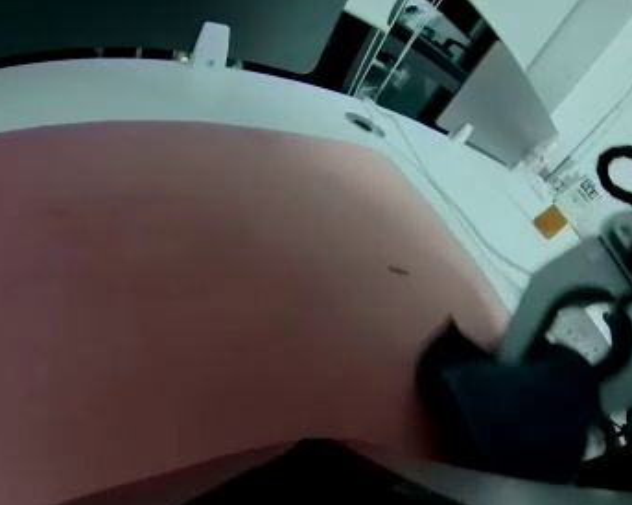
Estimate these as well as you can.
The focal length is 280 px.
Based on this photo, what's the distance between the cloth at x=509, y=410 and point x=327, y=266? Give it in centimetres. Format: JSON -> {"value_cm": 12.5}
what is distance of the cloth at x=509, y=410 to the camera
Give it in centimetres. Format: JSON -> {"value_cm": 10.2}
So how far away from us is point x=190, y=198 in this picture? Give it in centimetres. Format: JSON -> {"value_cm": 15.9}
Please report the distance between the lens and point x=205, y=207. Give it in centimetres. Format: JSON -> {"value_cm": 15.9}
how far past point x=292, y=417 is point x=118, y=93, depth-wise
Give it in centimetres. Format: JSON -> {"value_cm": 11.7}
